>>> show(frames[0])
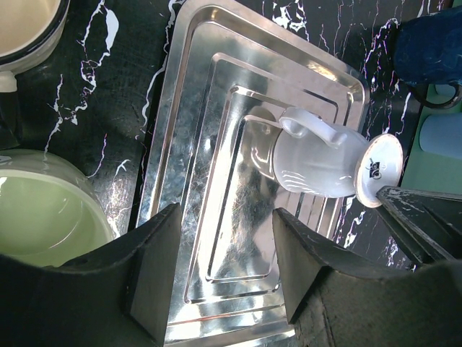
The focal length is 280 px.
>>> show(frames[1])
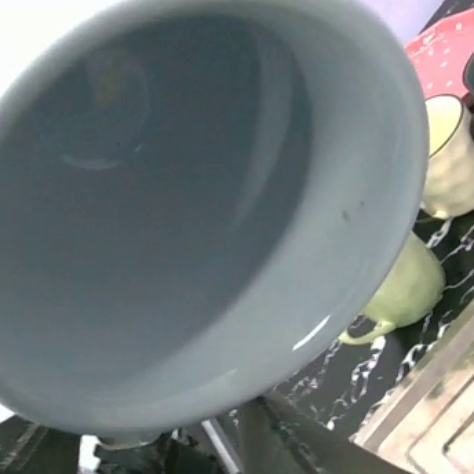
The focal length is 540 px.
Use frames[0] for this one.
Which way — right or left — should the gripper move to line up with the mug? Right
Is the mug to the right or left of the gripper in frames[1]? Right
